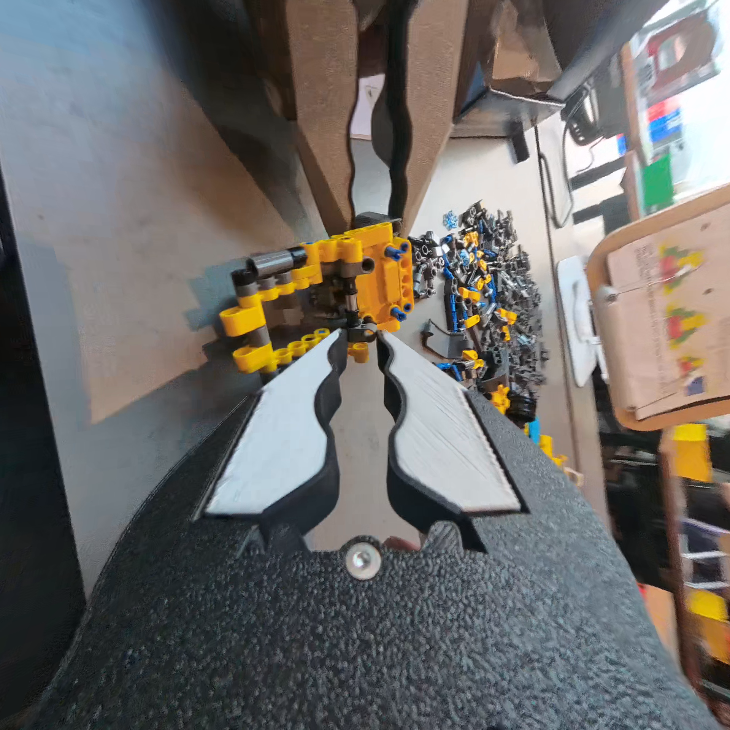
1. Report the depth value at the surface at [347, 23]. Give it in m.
0.108
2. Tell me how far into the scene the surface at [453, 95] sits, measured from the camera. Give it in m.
0.131
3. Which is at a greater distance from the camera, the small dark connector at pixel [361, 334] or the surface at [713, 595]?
surface at [713, 595]
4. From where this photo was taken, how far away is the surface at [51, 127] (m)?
0.108
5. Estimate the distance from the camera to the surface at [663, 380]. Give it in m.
0.460
